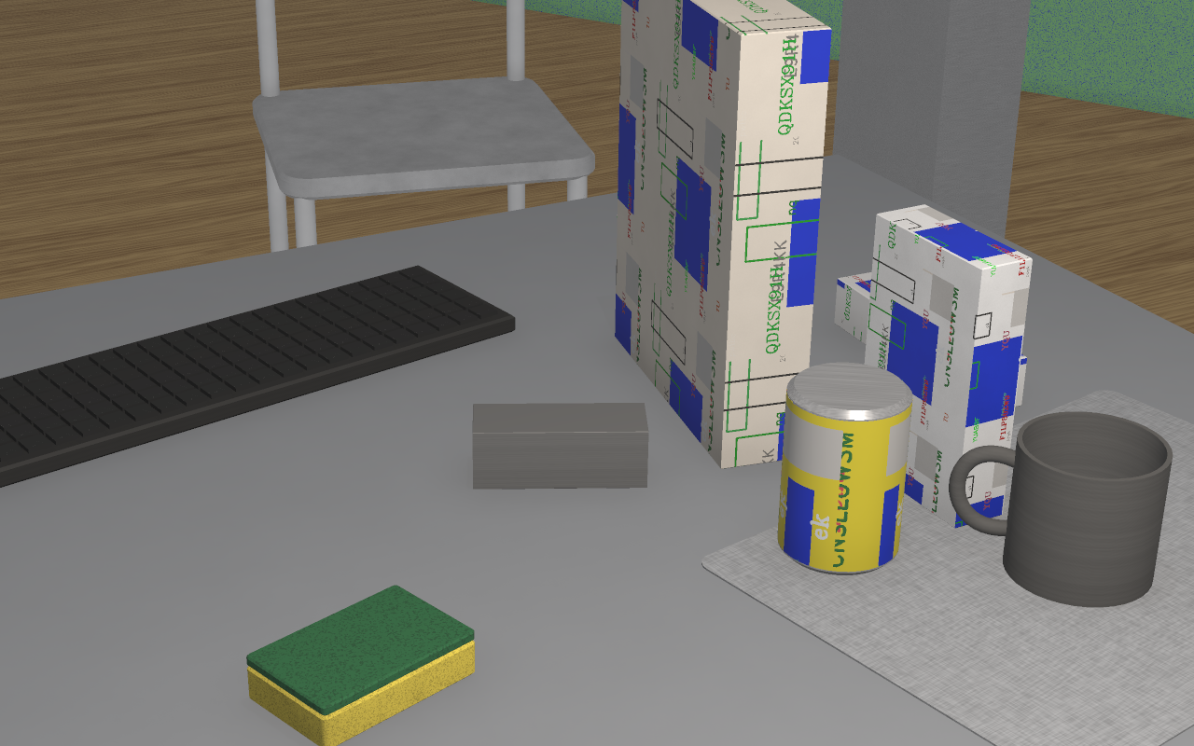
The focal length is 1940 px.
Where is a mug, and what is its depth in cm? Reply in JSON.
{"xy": [1076, 515], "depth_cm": 110.9}
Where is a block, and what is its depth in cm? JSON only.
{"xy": [560, 446], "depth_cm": 124.3}
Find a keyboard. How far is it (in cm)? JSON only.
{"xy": [231, 367], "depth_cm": 137.5}
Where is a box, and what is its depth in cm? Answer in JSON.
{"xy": [720, 210], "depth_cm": 122.6}
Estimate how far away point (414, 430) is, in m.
1.329
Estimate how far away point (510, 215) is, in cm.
170.7
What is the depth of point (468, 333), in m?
1.451
